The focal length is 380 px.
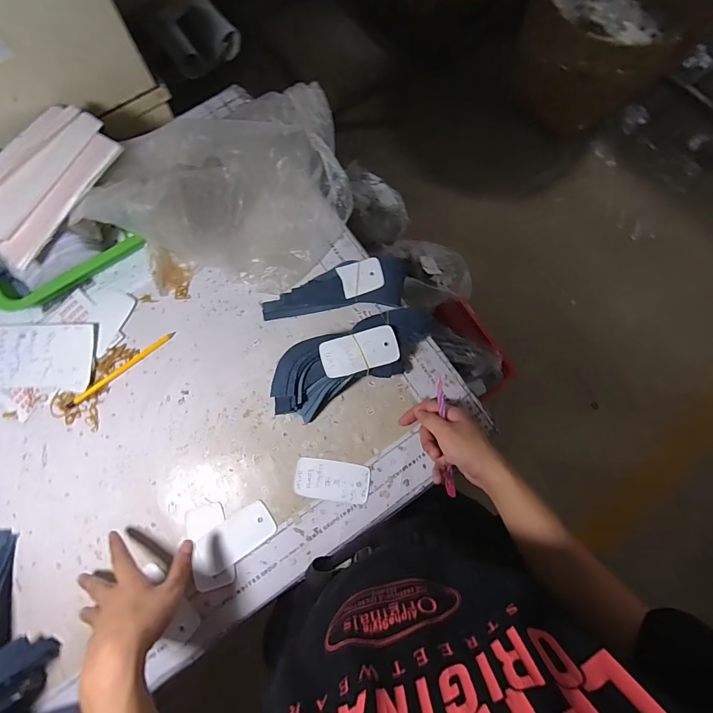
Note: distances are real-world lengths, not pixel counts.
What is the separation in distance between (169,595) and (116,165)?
538 millimetres

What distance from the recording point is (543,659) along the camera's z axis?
0.771 ft

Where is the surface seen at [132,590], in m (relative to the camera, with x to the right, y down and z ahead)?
(-0.242, 0.252, 0.403)

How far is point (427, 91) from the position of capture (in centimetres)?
179.3

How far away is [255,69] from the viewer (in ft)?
5.501

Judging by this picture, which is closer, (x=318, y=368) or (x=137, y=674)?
(x=137, y=674)

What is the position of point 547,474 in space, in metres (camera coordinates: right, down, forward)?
(0.811, 0.505, 1.646)

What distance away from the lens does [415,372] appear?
56.9 cm

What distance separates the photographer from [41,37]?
0.475 m

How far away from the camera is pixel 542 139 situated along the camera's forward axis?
1723 mm

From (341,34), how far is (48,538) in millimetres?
2052

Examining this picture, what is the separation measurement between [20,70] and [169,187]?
24.2cm

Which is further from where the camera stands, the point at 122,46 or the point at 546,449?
the point at 546,449

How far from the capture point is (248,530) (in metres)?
0.511

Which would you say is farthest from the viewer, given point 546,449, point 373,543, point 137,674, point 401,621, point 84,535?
point 546,449

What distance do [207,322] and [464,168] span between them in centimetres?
175.9

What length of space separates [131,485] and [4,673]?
22.2cm

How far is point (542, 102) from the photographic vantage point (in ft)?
5.419

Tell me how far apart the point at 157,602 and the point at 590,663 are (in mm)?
383

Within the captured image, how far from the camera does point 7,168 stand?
0.503m

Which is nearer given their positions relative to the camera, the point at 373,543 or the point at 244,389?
the point at 373,543

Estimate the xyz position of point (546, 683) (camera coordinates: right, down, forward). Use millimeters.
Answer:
(107, 186, 217)

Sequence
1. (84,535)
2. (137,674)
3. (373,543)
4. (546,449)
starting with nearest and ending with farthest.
(137,674)
(373,543)
(84,535)
(546,449)
